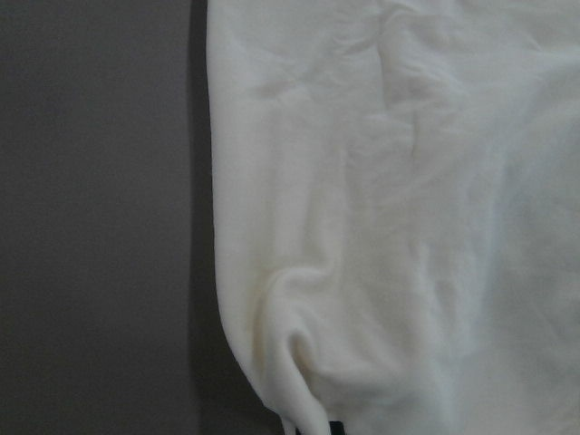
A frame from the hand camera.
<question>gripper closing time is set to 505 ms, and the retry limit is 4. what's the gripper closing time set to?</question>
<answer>the gripper closing time is set to 505 ms.</answer>
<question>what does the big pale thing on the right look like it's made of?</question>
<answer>it looks like soft fabric.</answer>
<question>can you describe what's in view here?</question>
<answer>a plain, off-white piece of fabric lies on a dark grey surface, covering the middle and right of the view. it's wrinkled, with a bunched-up fold near the bottom. a small dark bit shows at the bottom edge, by the bunched part.</answer>
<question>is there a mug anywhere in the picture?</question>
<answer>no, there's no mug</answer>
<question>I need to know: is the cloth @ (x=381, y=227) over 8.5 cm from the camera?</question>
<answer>Yep</answer>
